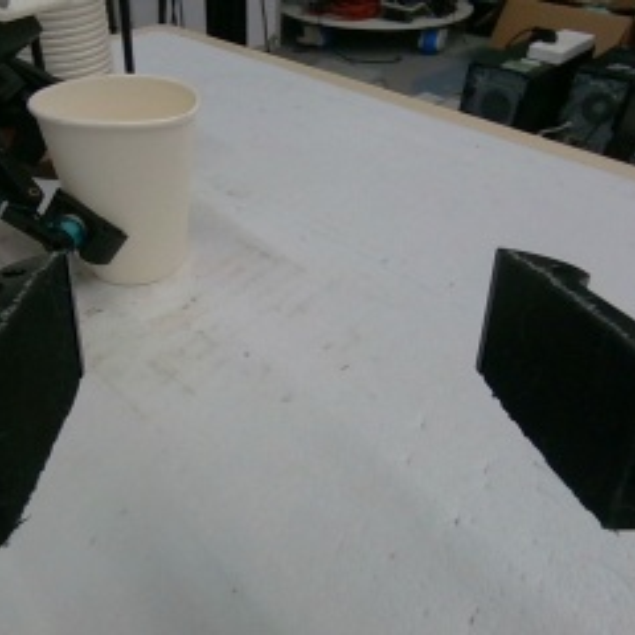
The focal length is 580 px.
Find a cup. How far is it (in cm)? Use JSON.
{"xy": [120, 141], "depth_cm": 24.7}
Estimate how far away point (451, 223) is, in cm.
34.9
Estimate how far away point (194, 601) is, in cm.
18.1
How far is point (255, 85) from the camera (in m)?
0.540
